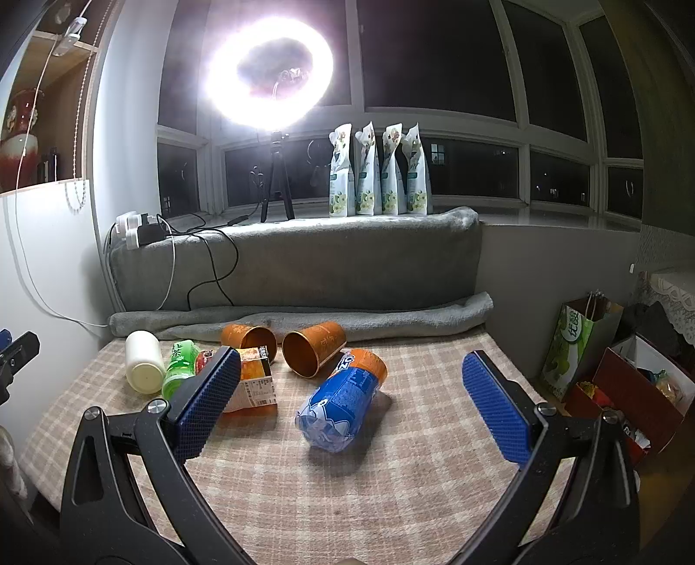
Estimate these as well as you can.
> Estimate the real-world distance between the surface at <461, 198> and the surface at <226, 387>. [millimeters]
1156
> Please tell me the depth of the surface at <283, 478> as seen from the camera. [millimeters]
185
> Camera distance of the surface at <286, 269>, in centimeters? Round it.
42
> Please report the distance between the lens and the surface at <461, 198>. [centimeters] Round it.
105
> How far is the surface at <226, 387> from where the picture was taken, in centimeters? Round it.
9
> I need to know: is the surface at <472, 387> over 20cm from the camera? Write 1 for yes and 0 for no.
0
